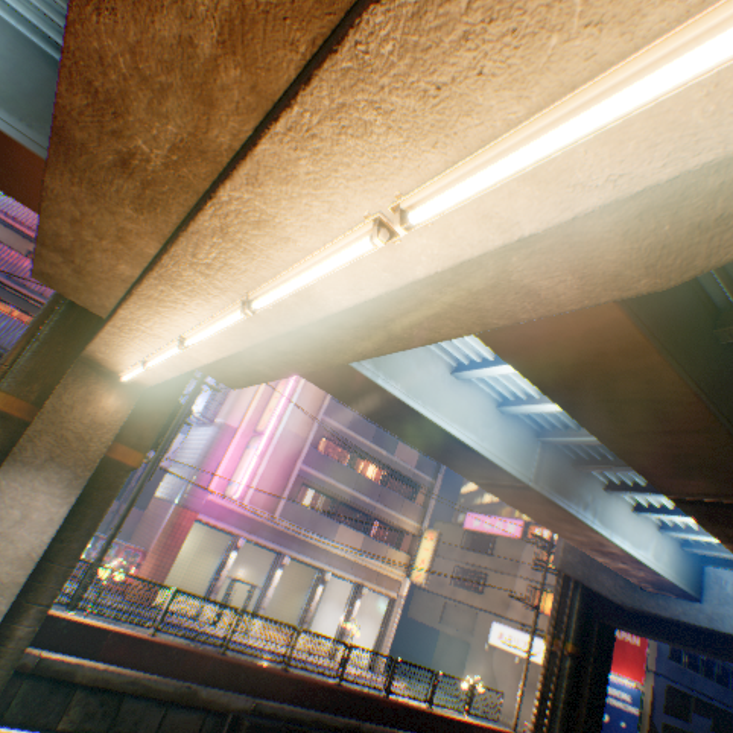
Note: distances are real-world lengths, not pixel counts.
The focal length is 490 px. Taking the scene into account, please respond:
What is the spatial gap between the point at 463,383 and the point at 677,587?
12.4 m

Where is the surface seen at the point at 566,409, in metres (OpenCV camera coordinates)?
(3.35, 0.72, 8.00)

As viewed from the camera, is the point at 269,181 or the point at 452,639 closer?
the point at 269,181

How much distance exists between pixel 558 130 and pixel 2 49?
8425 mm

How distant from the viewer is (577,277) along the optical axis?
398 centimetres

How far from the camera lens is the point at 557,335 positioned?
6.26m

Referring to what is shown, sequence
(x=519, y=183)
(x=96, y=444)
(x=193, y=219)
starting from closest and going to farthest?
(x=519, y=183)
(x=193, y=219)
(x=96, y=444)

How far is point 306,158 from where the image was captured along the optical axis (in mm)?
3071

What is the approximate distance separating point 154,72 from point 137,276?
13.7 feet

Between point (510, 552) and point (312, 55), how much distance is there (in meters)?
40.5

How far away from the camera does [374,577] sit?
30.3 metres

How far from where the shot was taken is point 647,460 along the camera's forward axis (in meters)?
8.56

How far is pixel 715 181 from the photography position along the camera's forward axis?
3.00m

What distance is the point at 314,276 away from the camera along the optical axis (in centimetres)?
404

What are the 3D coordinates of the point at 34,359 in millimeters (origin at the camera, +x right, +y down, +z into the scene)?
(-7135, -163, 10806)

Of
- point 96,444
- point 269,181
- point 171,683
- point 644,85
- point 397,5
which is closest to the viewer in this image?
point 644,85

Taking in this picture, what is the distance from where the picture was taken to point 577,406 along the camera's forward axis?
306 inches

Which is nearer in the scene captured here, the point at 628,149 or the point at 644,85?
the point at 644,85

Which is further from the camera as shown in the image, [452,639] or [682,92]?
[452,639]

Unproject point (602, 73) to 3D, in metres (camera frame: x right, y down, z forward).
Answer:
(0.99, -1.22, 1.96)

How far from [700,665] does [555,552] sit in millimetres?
23272

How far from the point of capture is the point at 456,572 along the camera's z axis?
137ft

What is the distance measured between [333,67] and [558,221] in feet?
4.83
